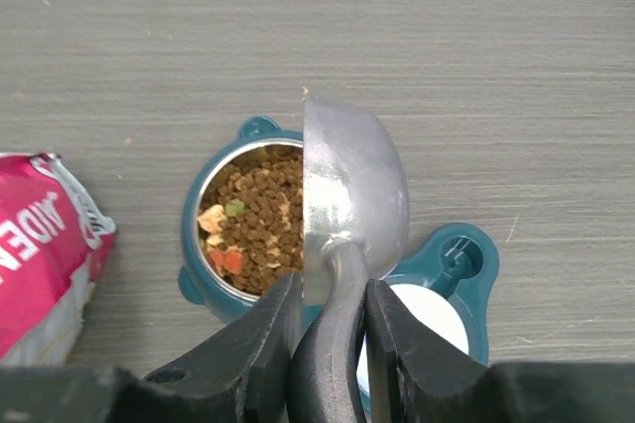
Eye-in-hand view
the scoop at (355, 192) offset from the jaw tips along pointing direction ... 0.03 meters
